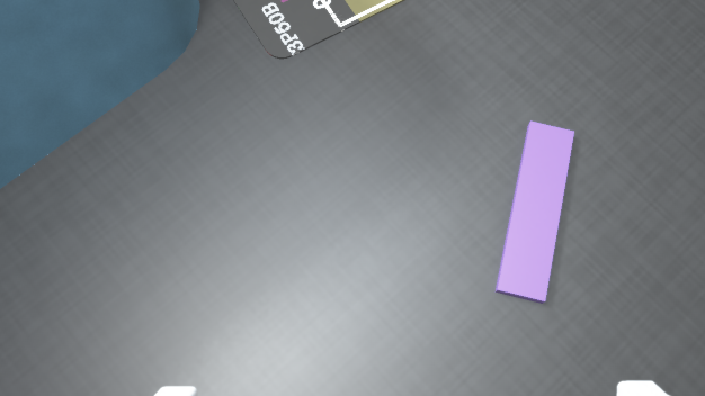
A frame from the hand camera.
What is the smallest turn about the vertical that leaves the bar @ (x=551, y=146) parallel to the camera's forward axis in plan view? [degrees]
17

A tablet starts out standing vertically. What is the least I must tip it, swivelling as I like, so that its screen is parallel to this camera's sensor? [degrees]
68

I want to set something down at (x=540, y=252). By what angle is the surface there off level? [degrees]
0

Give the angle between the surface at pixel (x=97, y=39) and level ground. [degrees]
90

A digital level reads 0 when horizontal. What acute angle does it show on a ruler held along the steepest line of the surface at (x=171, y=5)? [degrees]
90

